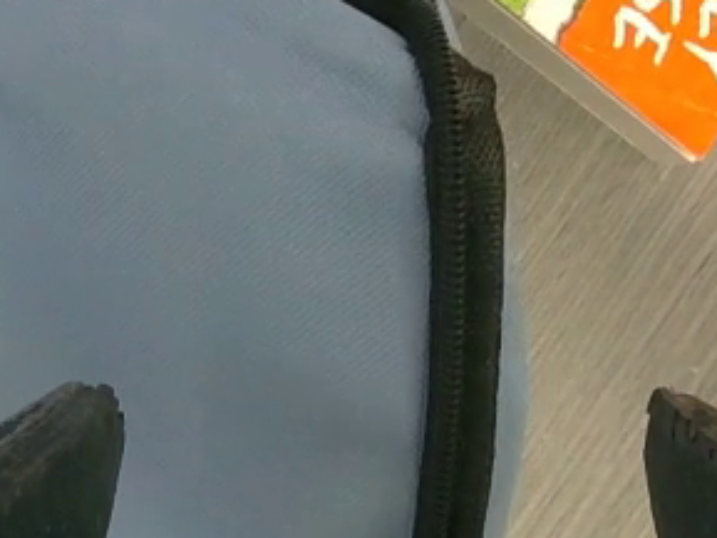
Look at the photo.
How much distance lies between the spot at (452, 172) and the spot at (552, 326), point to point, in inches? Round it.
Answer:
Approximately 6 inches.
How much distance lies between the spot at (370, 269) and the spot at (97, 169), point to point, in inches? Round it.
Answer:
Approximately 2 inches.
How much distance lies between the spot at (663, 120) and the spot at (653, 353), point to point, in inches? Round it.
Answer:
Approximately 3 inches.
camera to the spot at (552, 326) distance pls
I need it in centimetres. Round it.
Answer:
Approximately 29 centimetres.
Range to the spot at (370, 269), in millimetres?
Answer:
Approximately 169 millimetres.
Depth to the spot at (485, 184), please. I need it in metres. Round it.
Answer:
Approximately 0.16 metres.
